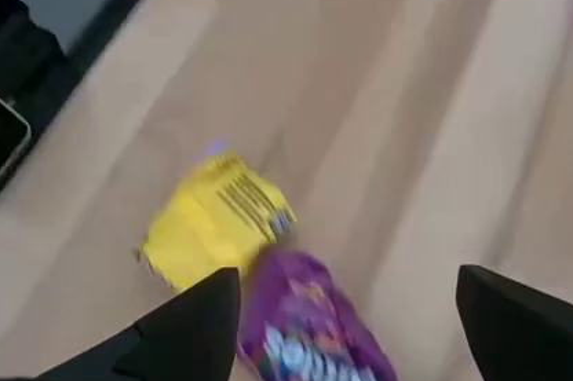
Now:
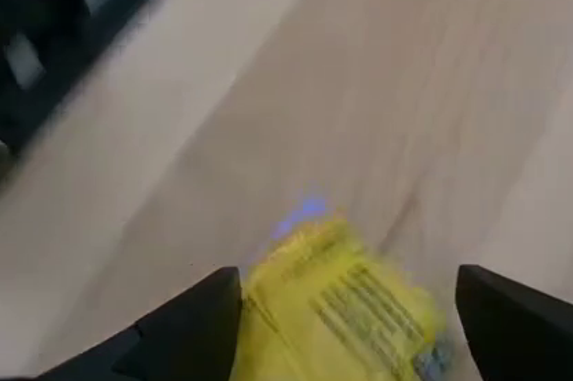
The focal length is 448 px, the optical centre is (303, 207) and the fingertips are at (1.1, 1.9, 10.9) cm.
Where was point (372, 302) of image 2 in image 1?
[248, 191]
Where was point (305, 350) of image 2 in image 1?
[212, 210]
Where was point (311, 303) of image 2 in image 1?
[216, 191]
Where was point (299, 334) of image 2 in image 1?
[210, 204]
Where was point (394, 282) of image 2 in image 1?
[260, 183]
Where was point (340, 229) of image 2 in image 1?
[234, 157]
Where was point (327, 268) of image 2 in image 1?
[225, 176]
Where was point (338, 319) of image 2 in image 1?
[229, 199]
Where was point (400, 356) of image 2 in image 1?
[261, 216]
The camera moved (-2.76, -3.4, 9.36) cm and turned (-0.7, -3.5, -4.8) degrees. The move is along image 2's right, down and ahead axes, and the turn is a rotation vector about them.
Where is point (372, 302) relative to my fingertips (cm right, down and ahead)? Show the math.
Same point in image 1: (248, 191)
Lens distortion: small
Corrected for the turn = (248, 191) rotated by (0.7, 3.5, 4.8) degrees = (277, 182)
Parallax in y = 182 − 302 = -120 px
Pixels from centre = 182 − 207 = -25 px
Depth = (focal length × move down − pixels from centre × move ahead) ÷ parallax = (448 × (-3.4) − (-25) × 9.36) ÷ (-120) = (-1523.2 − (-234)) ÷ (-120) = -1289.2 ÷ (-120) = 10.7 cm
Right of the camera = (x − centre x) × depth ÷ focal length = (372 − 303) × 10.7 ÷ 448 = 1.6 cm
Down from the camera = (y − centre y) × depth ÷ focal length = (302 − 207) × 10.7 ÷ 448 = 2.3 cm
From the fingertips = (right, down, depth) − fingertips = (1.6, 2.3, 10.7) − (1.1, 1.9, 10.9) = (0.5, 0.4, -0.2) cm
Would the fingertips close on that exact spot? yes
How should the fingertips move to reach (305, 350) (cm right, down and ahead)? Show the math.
Same point in image 1: (212, 210)
Lens distortion: small
Corrected for the turn = (212, 210) rotated by (0.7, 3.5, 4.8) degrees = (240, 198)
Parallax in y = 198 − 350 = -152 px
Pixels from centre = 198 − 207 = -9 px
Depth = (focal length × move down − pixels from centre × move ahead) ÷ parallax = (448 × (-3.4) − (-9) × 9.36) ÷ (-152) = (-1523.2 − (-84.24)) ÷ (-152) = -1438.96 ÷ (-152) = 9.5 cm
Right of the camera = (x − centre x) × depth ÷ focal length = (305 − 303) × 9.5 ÷ 448 = 0.0 cm
Down from the camera = (y − centre y) × depth ÷ focal length = (350 − 207) × 9.5 ÷ 448 = 3.0 cm
From the fingertips = (right, down, depth) − fingertips = (0.0, 3.0, 9.5) − (1.1, 1.9, 10.9) = (-1.1, 1.1, -1.4) cm
Would the fingertips close on that exact spot? yes
